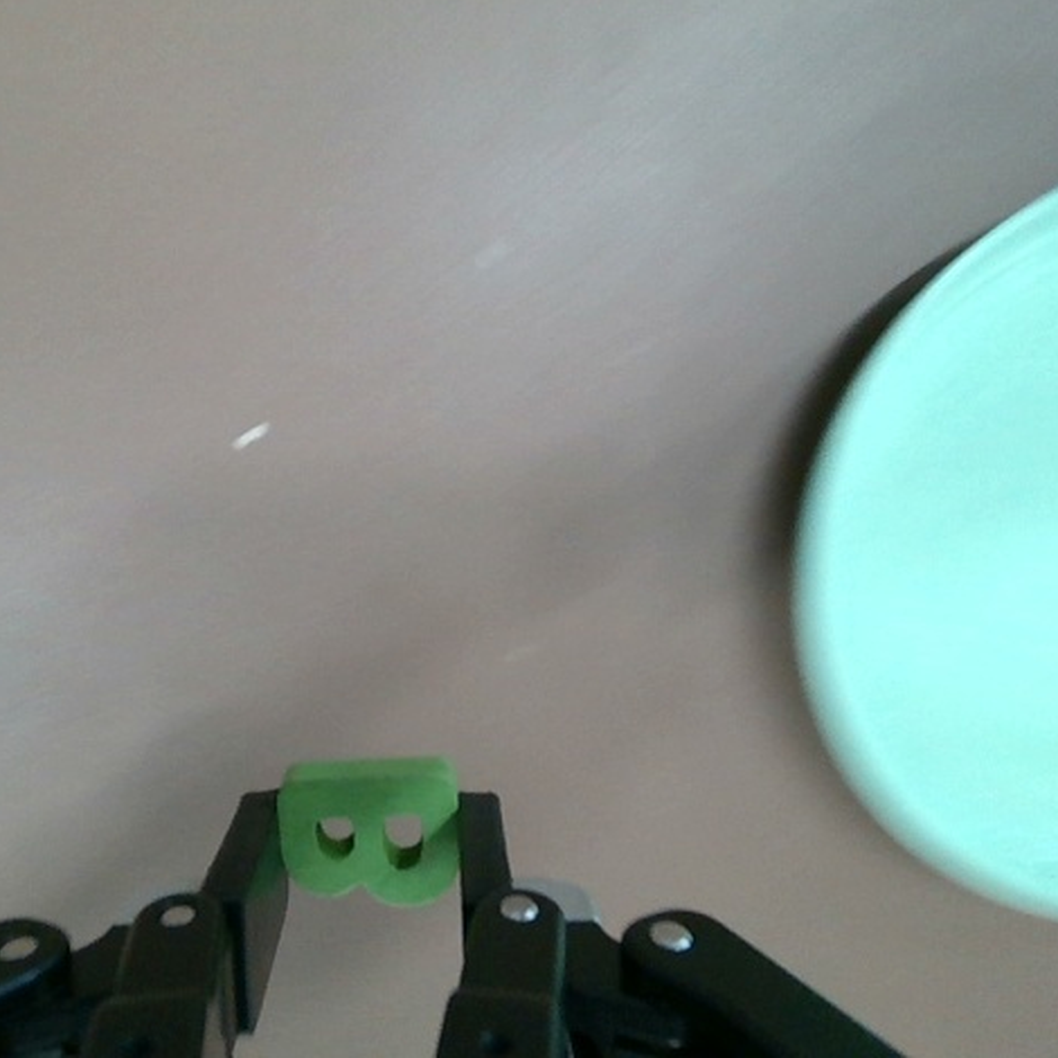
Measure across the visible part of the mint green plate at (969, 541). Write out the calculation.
True size ≈ 16.6 cm
Edges: (967, 253), (967, 883)
Size in the image = 883 − 253 = 630 px
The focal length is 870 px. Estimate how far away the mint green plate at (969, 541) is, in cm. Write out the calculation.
Distance from the camera = focal length × true size / size in the image = 870 × 16.6 / 630 = 22.9 cm
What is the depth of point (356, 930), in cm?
26.4
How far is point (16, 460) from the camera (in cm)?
24.3
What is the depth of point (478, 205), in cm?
23.1
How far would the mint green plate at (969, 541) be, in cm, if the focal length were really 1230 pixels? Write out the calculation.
Distance from the camera = focal length × true size / size in the image = 1230 × 16.6 / 630 = 32.4 cm
